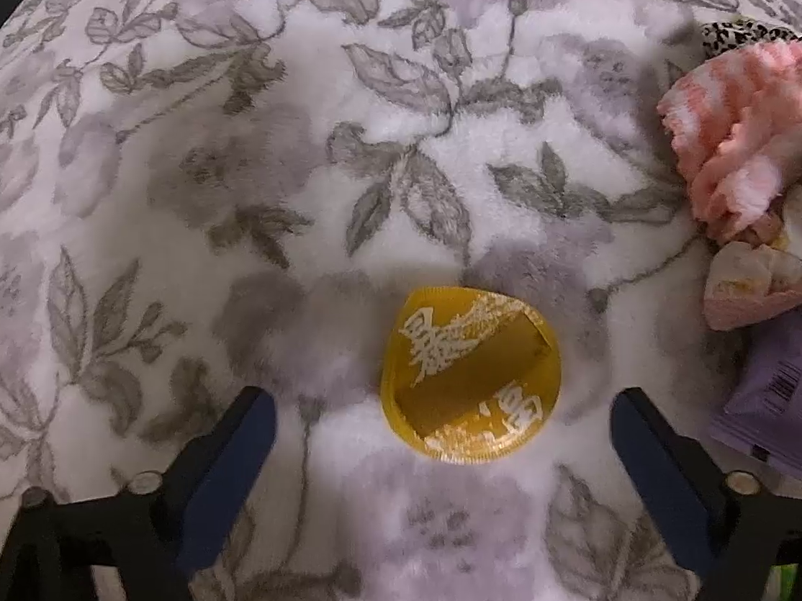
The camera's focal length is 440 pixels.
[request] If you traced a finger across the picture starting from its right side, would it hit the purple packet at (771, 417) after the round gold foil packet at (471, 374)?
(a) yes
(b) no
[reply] b
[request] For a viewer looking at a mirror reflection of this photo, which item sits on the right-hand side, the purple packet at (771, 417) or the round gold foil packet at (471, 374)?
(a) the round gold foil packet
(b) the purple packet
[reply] a
